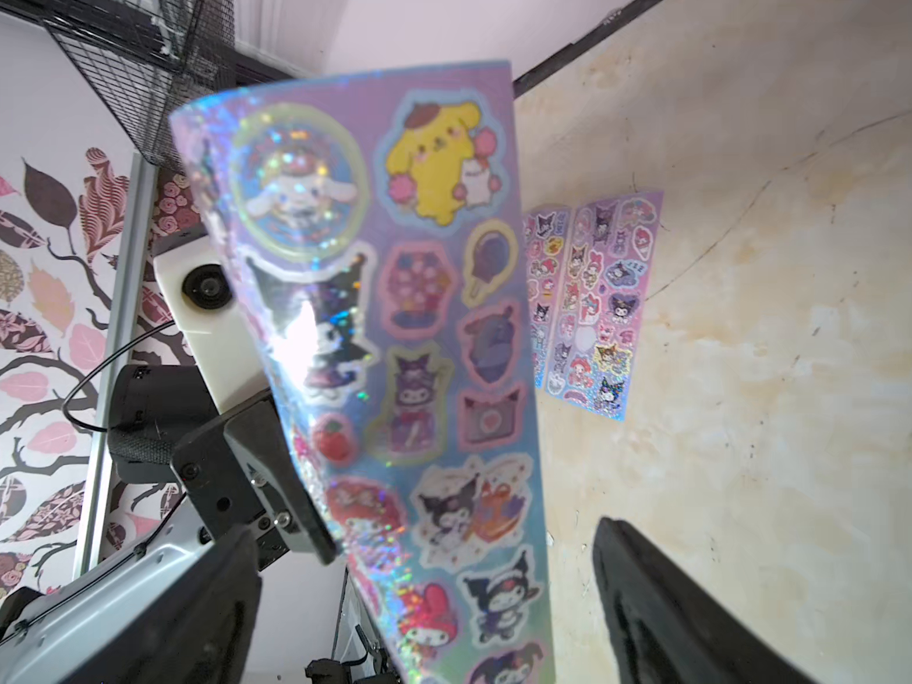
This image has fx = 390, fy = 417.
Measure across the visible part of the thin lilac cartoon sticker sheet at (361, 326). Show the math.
Actual span ≈ 14.2 cm
Opposite edges: (339, 78), (391, 650)
Span in pixels = √((391 - 339)² + (650 - 78)²) = 574 px
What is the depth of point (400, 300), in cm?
8.0
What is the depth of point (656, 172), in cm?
30.8
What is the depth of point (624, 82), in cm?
35.1
